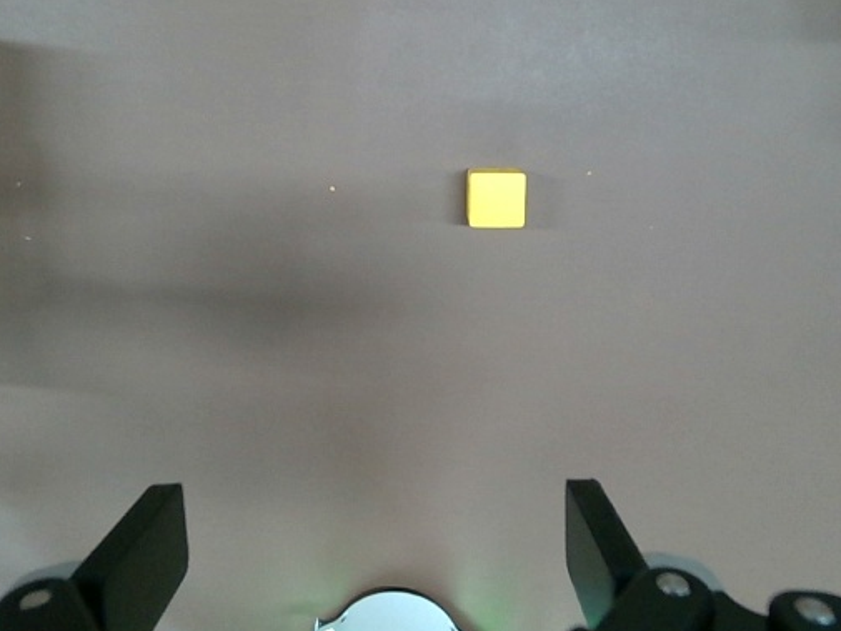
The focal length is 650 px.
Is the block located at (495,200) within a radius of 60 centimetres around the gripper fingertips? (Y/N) Y
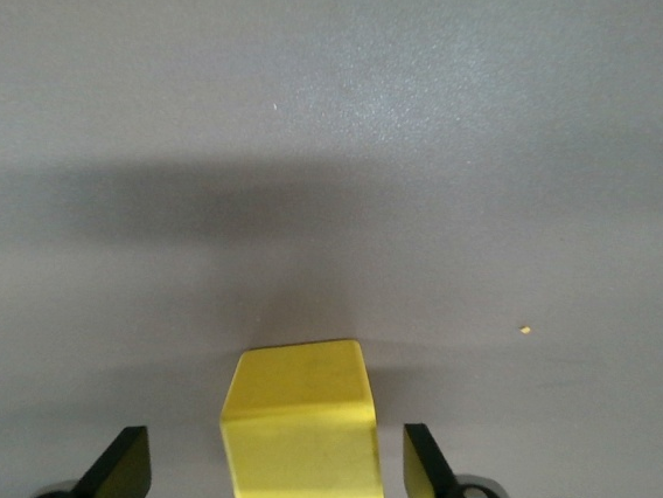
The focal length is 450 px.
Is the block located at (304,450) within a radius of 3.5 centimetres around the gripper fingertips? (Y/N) Y
